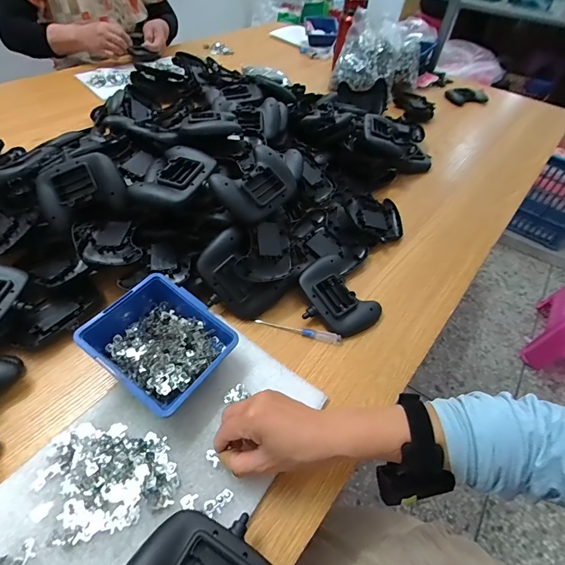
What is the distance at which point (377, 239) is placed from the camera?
0.58m

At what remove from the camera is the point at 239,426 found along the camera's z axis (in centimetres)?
31.9

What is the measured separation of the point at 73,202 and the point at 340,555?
0.56 metres

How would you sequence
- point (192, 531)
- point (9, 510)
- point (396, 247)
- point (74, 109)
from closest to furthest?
point (192, 531), point (9, 510), point (396, 247), point (74, 109)

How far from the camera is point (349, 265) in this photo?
0.54 meters

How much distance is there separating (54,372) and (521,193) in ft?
2.81

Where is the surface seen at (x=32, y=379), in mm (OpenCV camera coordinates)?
(-298, 116, 414)

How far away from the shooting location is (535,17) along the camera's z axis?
1.90m

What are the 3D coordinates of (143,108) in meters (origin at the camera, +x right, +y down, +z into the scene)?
(-0.288, -0.361, 0.719)

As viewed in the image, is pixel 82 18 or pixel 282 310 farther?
pixel 82 18

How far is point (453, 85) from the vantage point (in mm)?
1058

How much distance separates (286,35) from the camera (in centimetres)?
122.8

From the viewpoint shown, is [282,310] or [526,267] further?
[526,267]

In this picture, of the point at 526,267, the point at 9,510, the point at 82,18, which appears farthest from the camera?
the point at 526,267

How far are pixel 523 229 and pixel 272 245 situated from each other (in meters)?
1.61

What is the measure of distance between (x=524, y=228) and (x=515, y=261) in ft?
0.61

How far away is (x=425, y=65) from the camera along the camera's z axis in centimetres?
109.3

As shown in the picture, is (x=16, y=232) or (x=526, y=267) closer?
(x=16, y=232)

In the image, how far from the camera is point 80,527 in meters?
0.32

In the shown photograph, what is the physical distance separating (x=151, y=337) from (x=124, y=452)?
0.399 feet

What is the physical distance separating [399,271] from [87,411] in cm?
47.3

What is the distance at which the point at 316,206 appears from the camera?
626mm

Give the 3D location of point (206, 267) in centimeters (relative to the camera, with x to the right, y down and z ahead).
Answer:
(-10.2, -1.9, 46.6)
